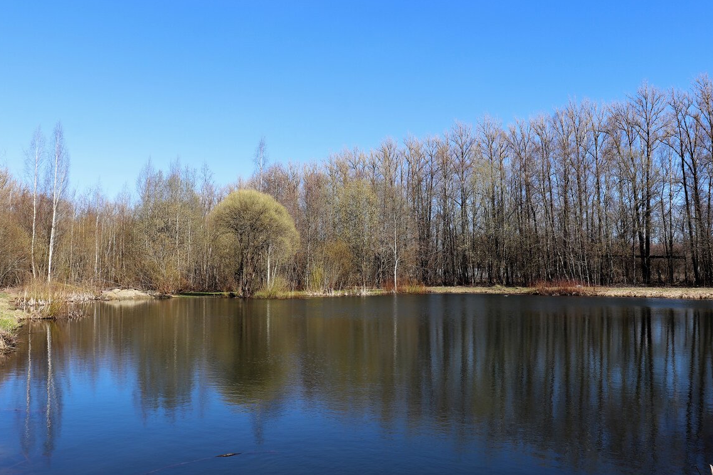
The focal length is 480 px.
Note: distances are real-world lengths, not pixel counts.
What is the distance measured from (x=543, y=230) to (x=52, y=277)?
3832cm

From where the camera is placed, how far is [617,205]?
39621 mm

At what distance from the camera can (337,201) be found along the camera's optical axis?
4379 cm

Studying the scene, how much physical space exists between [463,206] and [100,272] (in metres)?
32.6

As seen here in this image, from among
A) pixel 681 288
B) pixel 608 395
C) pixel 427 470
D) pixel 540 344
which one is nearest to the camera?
pixel 427 470

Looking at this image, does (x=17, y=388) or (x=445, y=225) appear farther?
(x=445, y=225)

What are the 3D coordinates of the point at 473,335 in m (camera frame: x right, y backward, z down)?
(3.97, -16.23, 3.32)

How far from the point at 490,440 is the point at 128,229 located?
43045 mm

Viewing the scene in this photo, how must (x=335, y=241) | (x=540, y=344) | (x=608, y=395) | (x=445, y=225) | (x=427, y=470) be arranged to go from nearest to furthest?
(x=427, y=470) < (x=608, y=395) < (x=540, y=344) < (x=335, y=241) < (x=445, y=225)

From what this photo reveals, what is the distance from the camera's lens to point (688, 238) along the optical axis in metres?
37.1

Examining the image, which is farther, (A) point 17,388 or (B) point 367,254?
(B) point 367,254

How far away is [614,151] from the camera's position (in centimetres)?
4015

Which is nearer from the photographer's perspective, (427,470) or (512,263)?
(427,470)

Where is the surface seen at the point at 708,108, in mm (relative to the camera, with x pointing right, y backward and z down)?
(26440, -35872, -9667)

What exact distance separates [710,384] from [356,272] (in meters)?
32.8

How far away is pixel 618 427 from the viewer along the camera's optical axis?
7.37 m

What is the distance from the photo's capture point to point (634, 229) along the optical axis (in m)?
37.8

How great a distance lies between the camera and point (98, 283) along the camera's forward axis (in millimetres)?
33609

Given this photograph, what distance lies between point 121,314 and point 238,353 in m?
12.9

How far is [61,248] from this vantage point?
1356 inches

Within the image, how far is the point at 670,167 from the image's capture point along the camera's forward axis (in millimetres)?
39127

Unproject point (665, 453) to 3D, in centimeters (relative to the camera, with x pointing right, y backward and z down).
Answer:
(414, -642, 290)

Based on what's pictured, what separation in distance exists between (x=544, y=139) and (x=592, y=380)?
3863 cm
